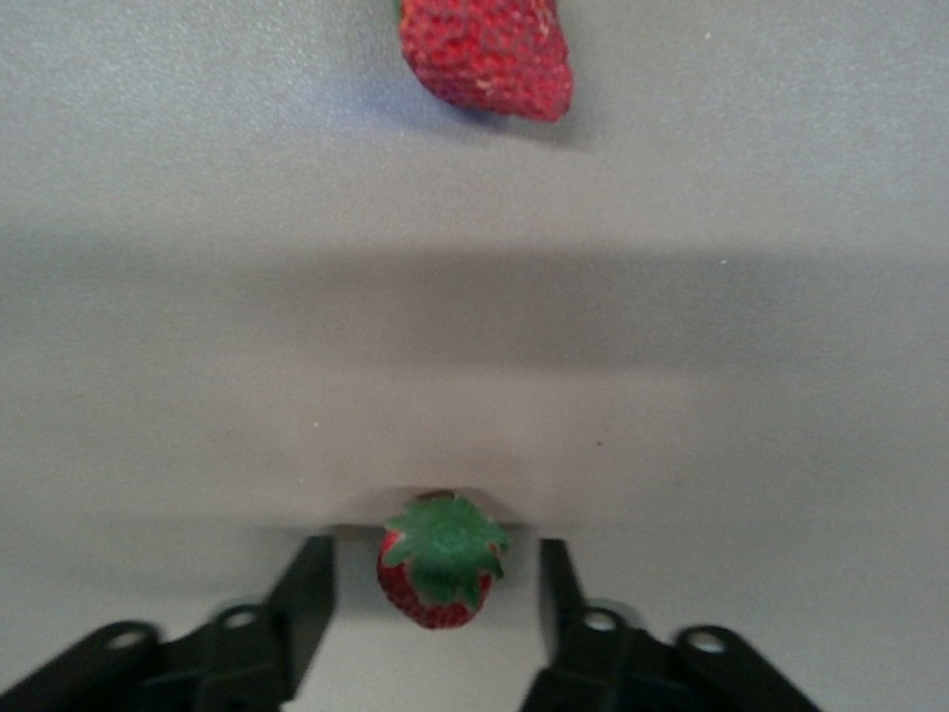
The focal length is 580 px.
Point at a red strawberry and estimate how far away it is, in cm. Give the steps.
Location: (490, 55)
Edge pixels: (407, 60), (567, 60)
Apparent size = 567 - 407 = 160 px
Physical size ≈ 3.0 cm
Distance from the camera = focal length × physical size / apparent size = 580 × 3.0 / 160 = 10.9 cm
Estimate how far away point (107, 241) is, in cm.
13.3
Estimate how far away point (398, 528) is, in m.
0.144
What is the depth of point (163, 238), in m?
0.133
